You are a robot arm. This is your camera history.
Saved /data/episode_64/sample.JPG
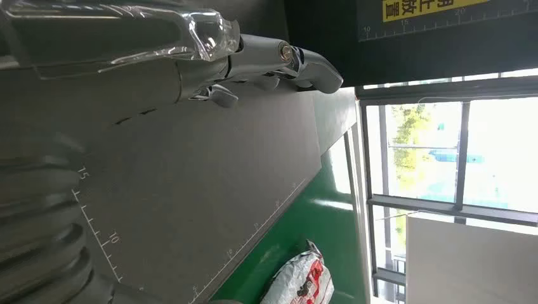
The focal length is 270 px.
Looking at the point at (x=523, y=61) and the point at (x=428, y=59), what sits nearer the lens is the point at (x=523, y=61).
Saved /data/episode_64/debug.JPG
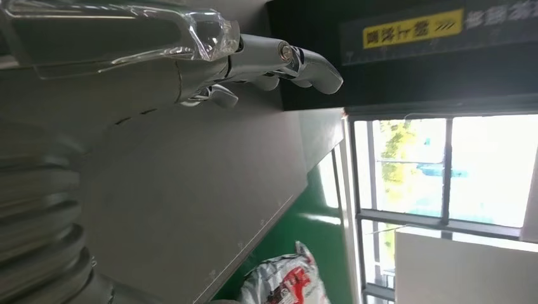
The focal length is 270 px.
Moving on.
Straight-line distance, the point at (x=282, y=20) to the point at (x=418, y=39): 6.4 inches.
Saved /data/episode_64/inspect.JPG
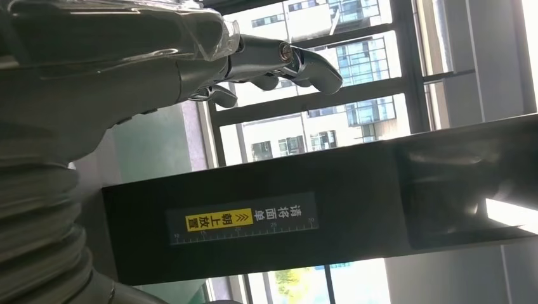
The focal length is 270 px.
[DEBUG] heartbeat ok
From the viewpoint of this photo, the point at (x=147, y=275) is 14.3 inches away.
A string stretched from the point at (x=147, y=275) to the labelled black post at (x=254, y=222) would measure 6.8 inches.
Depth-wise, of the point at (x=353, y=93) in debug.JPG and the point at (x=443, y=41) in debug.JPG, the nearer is the point at (x=443, y=41) in debug.JPG.
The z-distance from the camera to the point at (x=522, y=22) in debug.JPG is 8.8 inches.
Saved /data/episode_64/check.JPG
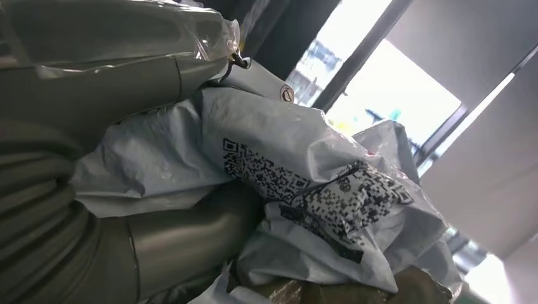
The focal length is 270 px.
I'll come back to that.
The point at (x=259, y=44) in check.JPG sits 11.7 inches from the camera.
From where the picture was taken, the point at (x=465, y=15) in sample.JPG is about 9.7 inches away.
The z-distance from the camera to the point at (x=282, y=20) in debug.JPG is 13.7 inches.
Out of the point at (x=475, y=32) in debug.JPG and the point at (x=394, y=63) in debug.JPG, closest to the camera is the point at (x=475, y=32) in debug.JPG.
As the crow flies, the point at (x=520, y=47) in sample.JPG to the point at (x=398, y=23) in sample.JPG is 4.1 inches.
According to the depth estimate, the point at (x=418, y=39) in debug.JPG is 10.6 inches from the camera.
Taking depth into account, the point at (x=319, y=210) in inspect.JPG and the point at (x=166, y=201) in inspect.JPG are 7.6 inches apart.
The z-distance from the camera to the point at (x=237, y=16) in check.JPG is 11.3 inches.
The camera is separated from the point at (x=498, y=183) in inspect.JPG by 10.6 inches.
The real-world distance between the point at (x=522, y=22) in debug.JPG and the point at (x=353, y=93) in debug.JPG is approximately 6.1 inches.
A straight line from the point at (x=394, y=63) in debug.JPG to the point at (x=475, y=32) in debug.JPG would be 2.8 inches long.
